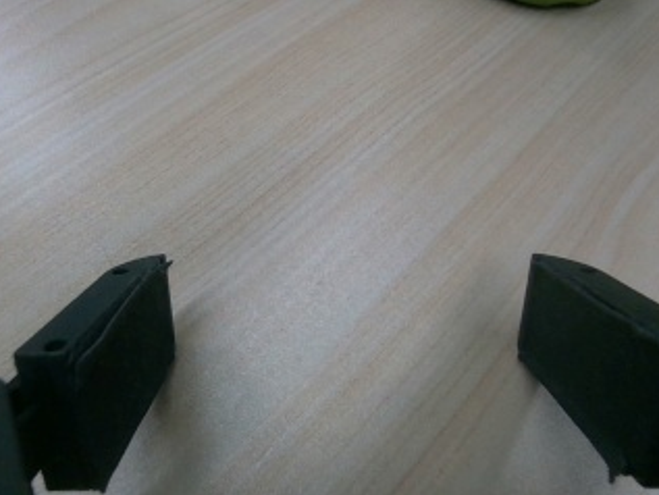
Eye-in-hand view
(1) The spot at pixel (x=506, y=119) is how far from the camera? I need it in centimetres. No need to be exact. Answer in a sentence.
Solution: In this image, the depth of the spot at pixel (x=506, y=119) is roughly 14 centimetres.
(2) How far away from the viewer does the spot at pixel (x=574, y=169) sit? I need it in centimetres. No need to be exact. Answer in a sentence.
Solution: Along the camera's viewing axis, the spot at pixel (x=574, y=169) is 13 centimetres out.
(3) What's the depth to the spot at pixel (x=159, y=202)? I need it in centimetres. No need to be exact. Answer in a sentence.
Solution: The spot at pixel (x=159, y=202) lies at roughly 12 centimetres from the camera.
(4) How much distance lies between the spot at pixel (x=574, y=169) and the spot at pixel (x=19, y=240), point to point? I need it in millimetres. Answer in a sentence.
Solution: A straight line from the spot at pixel (x=574, y=169) to the spot at pixel (x=19, y=240) would be 156 millimetres long.
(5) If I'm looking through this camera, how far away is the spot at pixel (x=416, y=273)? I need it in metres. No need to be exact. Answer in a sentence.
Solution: The camera is separated from the spot at pixel (x=416, y=273) by 0.12 metres.
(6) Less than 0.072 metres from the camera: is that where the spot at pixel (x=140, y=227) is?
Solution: No
